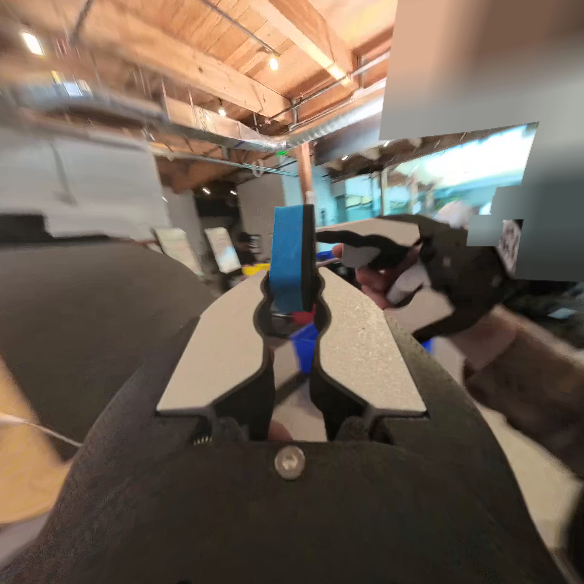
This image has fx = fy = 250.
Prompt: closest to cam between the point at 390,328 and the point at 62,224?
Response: point at 390,328

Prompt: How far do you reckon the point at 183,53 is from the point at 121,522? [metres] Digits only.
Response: 4.08

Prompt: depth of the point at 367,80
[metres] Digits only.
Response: 3.63

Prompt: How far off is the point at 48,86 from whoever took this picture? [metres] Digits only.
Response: 2.26

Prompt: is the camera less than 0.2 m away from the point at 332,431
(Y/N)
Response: N

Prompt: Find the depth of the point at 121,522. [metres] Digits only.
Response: 0.04

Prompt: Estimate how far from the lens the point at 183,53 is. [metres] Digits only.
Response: 2.79

